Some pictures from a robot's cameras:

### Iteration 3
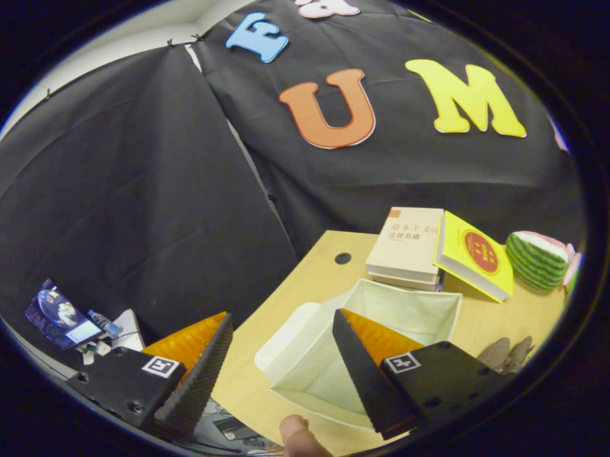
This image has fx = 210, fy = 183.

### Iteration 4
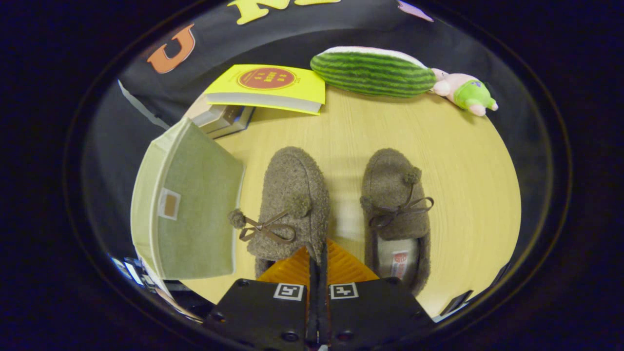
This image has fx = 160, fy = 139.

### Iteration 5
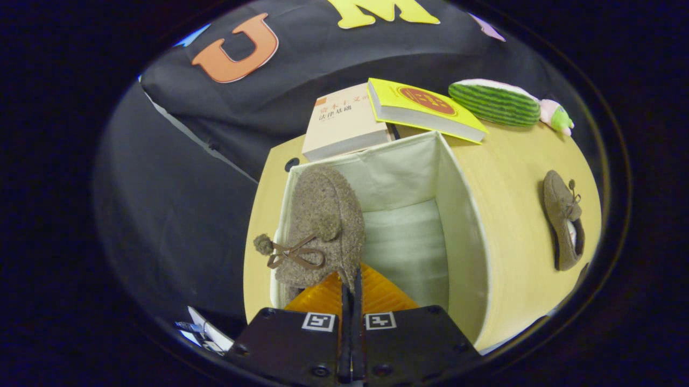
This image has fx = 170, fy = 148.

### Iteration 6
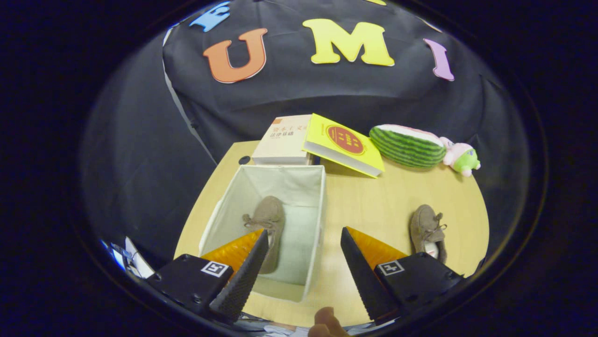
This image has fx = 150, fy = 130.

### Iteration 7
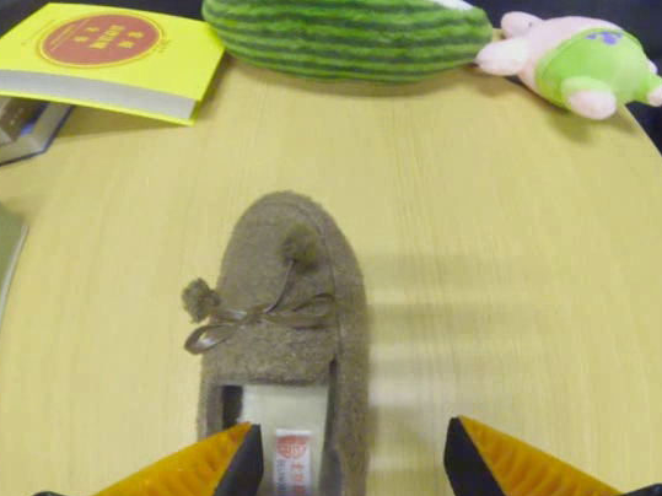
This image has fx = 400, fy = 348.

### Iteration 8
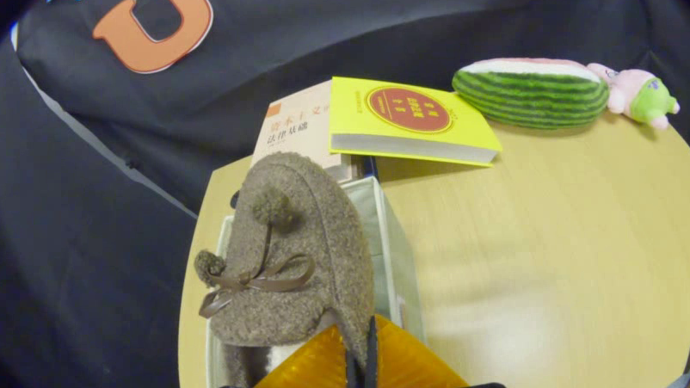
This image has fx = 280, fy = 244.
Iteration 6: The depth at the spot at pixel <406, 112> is 534mm.
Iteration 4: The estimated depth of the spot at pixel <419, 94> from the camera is 254mm.
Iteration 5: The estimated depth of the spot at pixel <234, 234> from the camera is 687mm.
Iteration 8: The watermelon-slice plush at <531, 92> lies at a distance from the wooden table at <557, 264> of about 293mm.
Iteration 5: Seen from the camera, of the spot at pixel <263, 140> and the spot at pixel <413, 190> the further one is the spot at pixel <263, 140>.
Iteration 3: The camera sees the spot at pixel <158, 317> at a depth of 680mm.
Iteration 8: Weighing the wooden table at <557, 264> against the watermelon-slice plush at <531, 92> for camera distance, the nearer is the wooden table.
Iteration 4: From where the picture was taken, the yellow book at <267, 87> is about 266mm away.
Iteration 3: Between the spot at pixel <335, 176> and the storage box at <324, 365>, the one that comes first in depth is the storage box at <324, 365>.
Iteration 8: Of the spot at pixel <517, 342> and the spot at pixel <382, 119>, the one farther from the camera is the spot at pixel <382, 119>.
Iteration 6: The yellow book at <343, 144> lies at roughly 413mm from the camera.
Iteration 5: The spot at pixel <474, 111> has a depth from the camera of 303mm.
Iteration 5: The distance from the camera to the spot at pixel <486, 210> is 238mm.
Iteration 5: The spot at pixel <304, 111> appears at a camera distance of 547mm.
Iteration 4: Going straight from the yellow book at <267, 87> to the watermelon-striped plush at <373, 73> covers 219mm.
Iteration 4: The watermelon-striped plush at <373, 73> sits 228mm from the camera.
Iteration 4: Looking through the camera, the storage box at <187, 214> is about 151mm away.
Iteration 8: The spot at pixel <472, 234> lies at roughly 348mm from the camera.
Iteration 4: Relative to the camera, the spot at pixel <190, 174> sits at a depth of 164mm.
